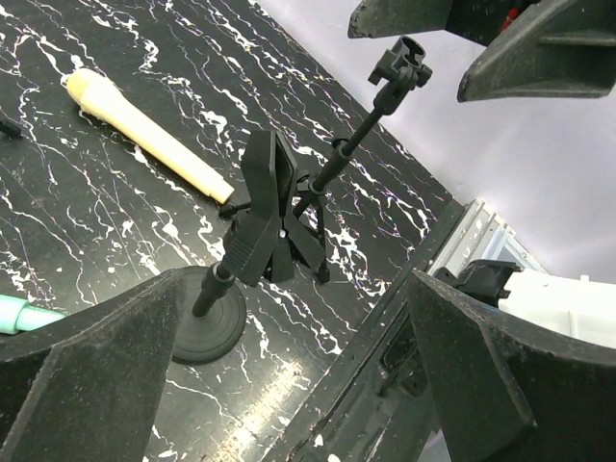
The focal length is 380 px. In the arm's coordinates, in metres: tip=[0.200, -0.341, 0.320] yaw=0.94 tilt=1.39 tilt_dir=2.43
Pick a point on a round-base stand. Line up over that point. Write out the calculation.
Round-base stand: pixel (204, 339)
Spot straight below the gripper: (184, 378)
Error right in the image ≈ 0.016 m
Error up in the image ≈ 0.041 m
Image right, in the arm's axes = (cos(yaw), sin(yaw)) = (cos(0.94), sin(0.94)) = (0.590, 0.808)
Image up, in the arm's axes = (-sin(yaw), cos(yaw)) = (-0.808, 0.590)
Move = error right · image right + error up · image up = 0.016 · (0.590, 0.808) + 0.041 · (-0.808, 0.590) = (-0.024, 0.037) m
New position = tip + move = (0.200, -0.341) + (-0.024, 0.037) = (0.176, -0.304) m
Length of the move = √((-0.024)² + 0.037²) = 0.044 m
Lined up already (within 0.02 m)? 0.044 ≥ 0.02, so no
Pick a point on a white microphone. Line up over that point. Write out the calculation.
White microphone: pixel (92, 90)
Spot straight below the gripper: (184, 378)
Error right in the image ≈ -0.159 m
Error up in the image ≈ 0.304 m
Image right, in the arm's axes = (cos(yaw), sin(yaw)) = (cos(0.94), sin(0.94)) = (0.590, 0.808)
Image up, in the arm's axes = (-sin(yaw), cos(yaw)) = (-0.808, 0.590)
Move = error right · image right + error up · image up = -0.159 · (0.590, 0.808) + 0.304 · (-0.808, 0.590) = (-0.339, 0.051) m
New position = tip + move = (0.200, -0.341) + (-0.339, 0.051) = (-0.139, -0.290) m
Length of the move = √((-0.339)² + 0.051²) = 0.343 m
Lined up already (within 0.02 m)? 0.343 ≥ 0.02, so no
